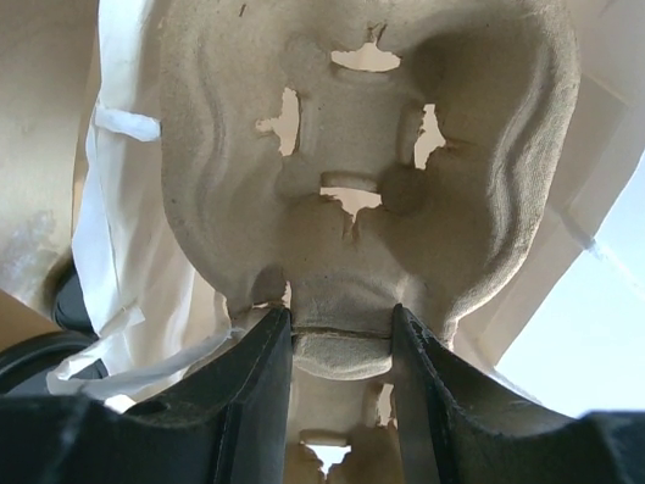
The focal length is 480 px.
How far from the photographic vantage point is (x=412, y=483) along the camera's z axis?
9.9cm

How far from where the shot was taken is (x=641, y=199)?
0.692 meters

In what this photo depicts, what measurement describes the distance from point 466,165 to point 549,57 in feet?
0.111

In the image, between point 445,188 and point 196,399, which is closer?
point 196,399

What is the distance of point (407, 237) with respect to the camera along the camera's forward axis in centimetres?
15.1

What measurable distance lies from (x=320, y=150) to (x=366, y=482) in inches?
4.57

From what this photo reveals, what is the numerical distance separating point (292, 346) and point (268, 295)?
0.016 metres

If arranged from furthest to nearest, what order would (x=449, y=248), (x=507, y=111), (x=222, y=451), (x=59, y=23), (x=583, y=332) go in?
(x=583, y=332) → (x=59, y=23) → (x=449, y=248) → (x=507, y=111) → (x=222, y=451)

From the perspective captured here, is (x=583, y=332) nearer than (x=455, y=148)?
No

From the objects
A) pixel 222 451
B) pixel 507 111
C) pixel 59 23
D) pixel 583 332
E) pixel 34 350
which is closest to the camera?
pixel 222 451

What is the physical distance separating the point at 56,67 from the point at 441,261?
248 millimetres

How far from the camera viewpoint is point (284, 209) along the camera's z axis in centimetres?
15.4

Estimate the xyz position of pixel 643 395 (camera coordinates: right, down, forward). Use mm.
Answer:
(459, 220, 651)

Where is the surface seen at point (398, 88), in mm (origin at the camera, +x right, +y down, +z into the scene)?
(23, -47, 147)

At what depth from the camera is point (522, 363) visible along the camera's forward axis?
69.3 centimetres

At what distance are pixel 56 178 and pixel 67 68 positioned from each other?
0.069 m

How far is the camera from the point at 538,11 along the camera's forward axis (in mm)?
109

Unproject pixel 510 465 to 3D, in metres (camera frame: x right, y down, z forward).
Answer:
(0.019, 0.022, 0.046)

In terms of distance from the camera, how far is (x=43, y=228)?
31.8 cm

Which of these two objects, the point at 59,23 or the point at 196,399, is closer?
the point at 196,399

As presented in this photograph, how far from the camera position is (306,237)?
149mm

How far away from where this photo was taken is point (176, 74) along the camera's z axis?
11.5cm

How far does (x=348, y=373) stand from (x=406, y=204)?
5.7 cm
